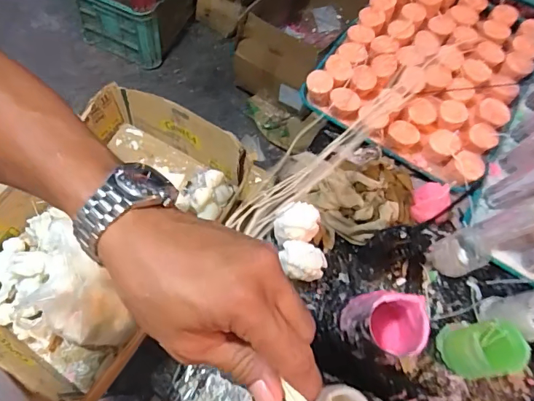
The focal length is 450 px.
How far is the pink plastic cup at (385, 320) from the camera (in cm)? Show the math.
Edges: (339, 324), (430, 324)
True size ≈ 12.9 cm
Size in the image = 430 − 339 = 91 px
Depth = focal length × true size ÷ size in the image = 450 × 12.9 ÷ 91 = 63.8 cm
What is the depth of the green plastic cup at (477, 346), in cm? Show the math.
Edges: (439, 353), (529, 346)
True size ≈ 12.8 cm
Size in the image = √((529 − 439)² + (353 − 346)²) = 90 px
Depth = focal length × true size ÷ size in the image = 450 × 12.8 ÷ 90 = 64.0 cm
